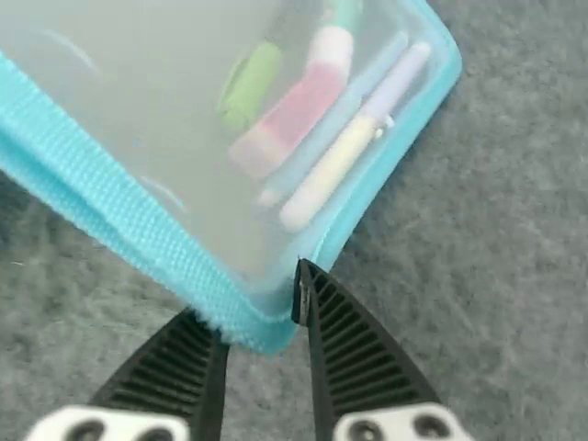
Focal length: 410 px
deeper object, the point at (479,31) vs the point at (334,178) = point at (479,31)
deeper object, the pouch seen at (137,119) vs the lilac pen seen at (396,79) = lilac pen
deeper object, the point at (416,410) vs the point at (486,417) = point at (486,417)
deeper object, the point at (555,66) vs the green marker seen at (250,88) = point at (555,66)
